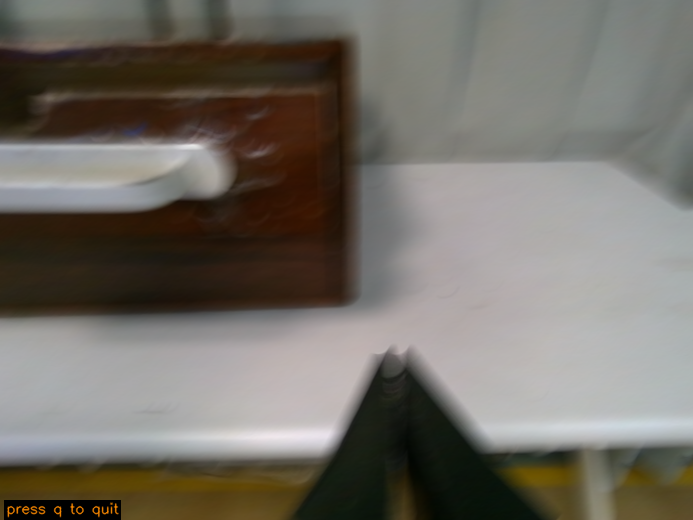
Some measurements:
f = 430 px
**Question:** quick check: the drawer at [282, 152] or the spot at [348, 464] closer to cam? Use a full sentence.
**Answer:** Comparing the drawer at [282, 152] with the spot at [348, 464], the nearer to the camera is the spot at [348, 464].

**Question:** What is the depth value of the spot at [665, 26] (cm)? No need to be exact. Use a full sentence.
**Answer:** The spot at [665, 26] has a depth from the camera of 55 centimetres.

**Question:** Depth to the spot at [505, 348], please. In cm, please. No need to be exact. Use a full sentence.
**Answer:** The range from the camera to the spot at [505, 348] is 34 centimetres.

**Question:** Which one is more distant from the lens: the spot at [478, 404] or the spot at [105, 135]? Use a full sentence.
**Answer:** Between the spot at [478, 404] and the spot at [105, 135], the one lying at greater depth is the spot at [478, 404].

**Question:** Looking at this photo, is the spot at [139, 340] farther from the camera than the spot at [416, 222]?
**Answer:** no

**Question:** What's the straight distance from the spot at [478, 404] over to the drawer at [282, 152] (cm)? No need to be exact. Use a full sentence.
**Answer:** The distance separating the spot at [478, 404] and the drawer at [282, 152] is roughly 21 centimetres.

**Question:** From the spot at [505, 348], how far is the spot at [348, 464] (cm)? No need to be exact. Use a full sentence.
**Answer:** The spot at [505, 348] and the spot at [348, 464] are 30 centimetres apart.

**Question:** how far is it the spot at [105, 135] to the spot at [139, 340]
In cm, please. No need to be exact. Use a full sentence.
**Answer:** A straight line from the spot at [105, 135] to the spot at [139, 340] would be 19 centimetres long.

